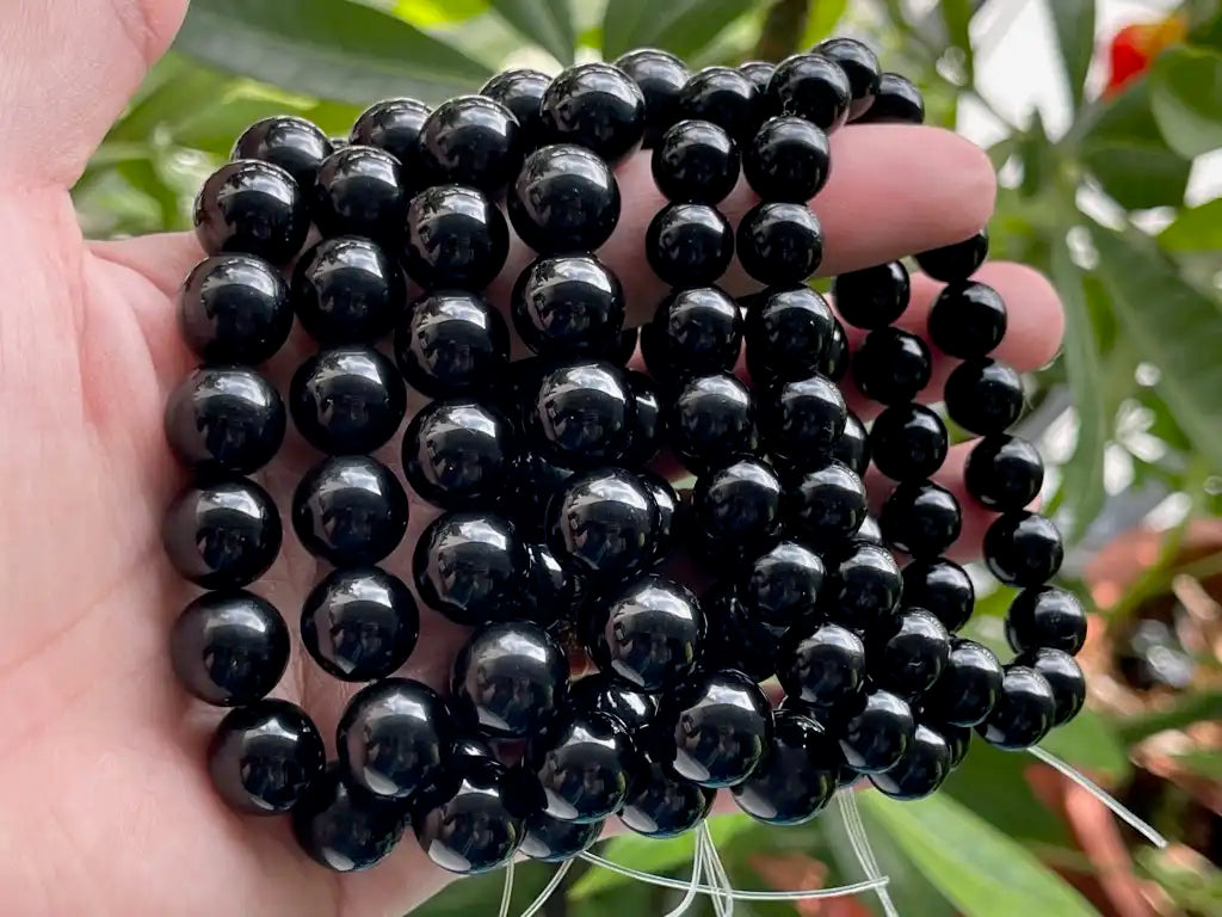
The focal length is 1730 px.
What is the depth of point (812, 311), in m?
0.185
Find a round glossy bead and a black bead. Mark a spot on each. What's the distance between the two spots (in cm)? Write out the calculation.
Round glossy bead: pixel (510, 679), depth ~ 16.9 cm
Black bead: pixel (395, 739), depth ~ 16.8 cm
Offset in the image plane ~ 1.2 cm
Depth offset = 16.9 - 16.8 = 0.1 cm
Straight-line distance = sqrt(offset in the image plane**2 + depth offset**2) = sqrt(1.2**2 + 0.1**2) = 1.2 cm
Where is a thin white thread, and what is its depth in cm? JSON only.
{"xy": [1100, 797], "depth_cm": 19.8}
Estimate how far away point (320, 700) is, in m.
0.194
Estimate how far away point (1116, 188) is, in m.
0.238
